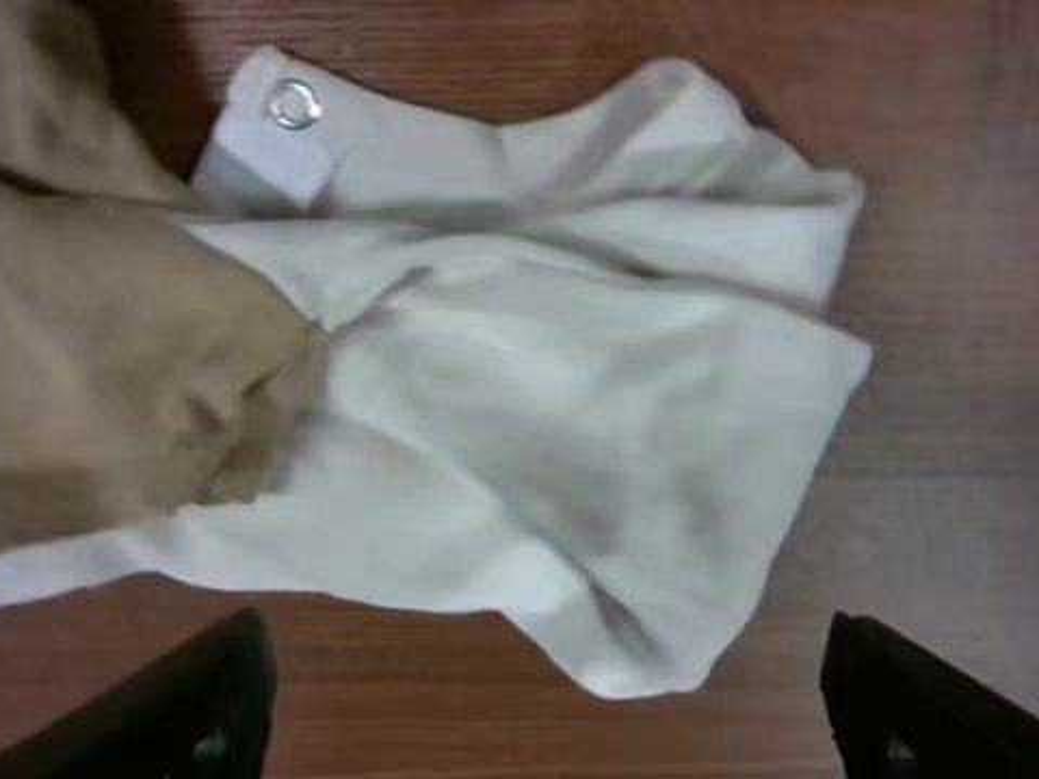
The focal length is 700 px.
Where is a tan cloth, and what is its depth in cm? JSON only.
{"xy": [98, 358], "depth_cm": 15.7}
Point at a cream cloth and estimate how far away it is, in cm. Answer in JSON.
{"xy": [594, 375], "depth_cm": 16.0}
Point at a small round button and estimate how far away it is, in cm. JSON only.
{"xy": [295, 104], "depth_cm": 14.3}
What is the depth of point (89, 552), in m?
0.176
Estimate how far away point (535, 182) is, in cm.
14.9
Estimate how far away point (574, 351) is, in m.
0.158
